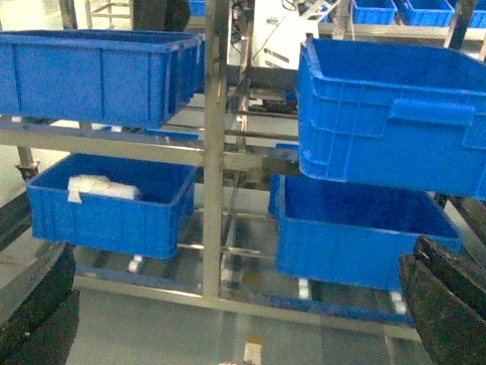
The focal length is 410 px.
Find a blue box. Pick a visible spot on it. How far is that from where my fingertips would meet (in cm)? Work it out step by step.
Where the fingertips would meet: at (243, 247), depth ≈ 10.0 cm
Blue box: at (140, 227), depth ≈ 107.5 cm
Ahead = object depth − fingertip depth = 107.5 − 10.0 = 97.5 cm
Right of the fingertips ≈ -18.8 cm
Down from the fingertips ≈ 16.8 cm
Total distance = √(ahead² + right² + down²) = √(97.5² + (-18.8)² + 16.8²) = 100.7 cm
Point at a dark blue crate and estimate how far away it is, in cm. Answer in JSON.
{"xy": [126, 78], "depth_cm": 82.5}
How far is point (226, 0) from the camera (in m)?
0.67
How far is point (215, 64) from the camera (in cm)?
70.7
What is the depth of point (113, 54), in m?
0.81
